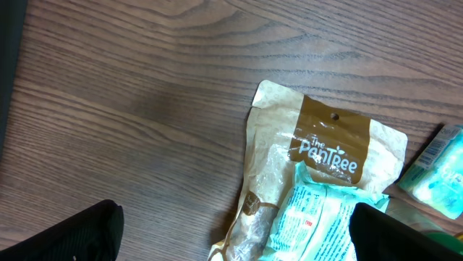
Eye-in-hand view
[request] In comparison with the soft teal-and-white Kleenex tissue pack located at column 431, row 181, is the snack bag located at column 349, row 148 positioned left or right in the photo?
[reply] left
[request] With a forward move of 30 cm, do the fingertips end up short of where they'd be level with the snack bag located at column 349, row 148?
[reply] no
